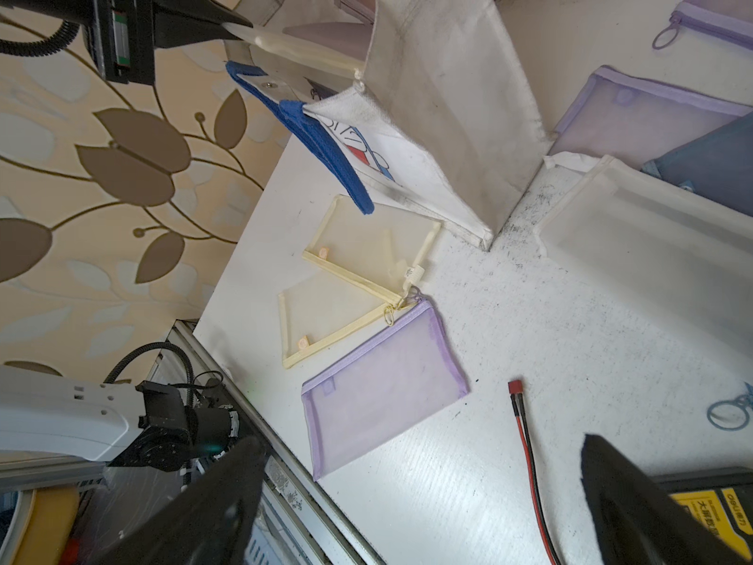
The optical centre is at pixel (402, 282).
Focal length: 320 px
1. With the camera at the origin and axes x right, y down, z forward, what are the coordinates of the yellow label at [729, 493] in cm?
21.3, 13.7, 21.4
